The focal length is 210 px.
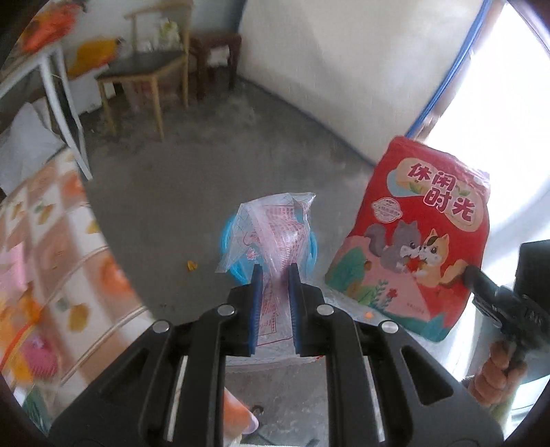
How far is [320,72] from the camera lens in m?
1.03

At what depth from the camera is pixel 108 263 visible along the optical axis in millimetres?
202

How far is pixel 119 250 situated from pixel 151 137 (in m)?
0.64

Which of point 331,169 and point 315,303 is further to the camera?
point 331,169

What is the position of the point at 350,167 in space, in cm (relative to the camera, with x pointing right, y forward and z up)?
(41.8, 112.4, 29.0)

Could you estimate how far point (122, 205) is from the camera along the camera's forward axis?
0.72m

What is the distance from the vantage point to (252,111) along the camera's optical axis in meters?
1.20

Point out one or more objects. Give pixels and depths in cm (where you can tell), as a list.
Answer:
- wooden chair (148,65): 63.9 cm
- red snack bag (412,237)
- leaning mattress (343,69): 93.5 cm

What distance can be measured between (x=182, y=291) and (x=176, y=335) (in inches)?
25.63

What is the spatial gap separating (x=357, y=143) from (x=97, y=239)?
1.31 metres

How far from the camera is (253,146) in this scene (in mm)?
1037

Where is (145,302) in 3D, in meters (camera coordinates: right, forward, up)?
(-0.434, 0.572, -0.277)

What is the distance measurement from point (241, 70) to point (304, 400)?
1995 mm

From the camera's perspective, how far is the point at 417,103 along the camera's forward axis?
79.9 cm

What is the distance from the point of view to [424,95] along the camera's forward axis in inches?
29.40

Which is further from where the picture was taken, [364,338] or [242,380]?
[242,380]

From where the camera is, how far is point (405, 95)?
816 millimetres

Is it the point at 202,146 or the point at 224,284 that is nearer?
the point at 224,284
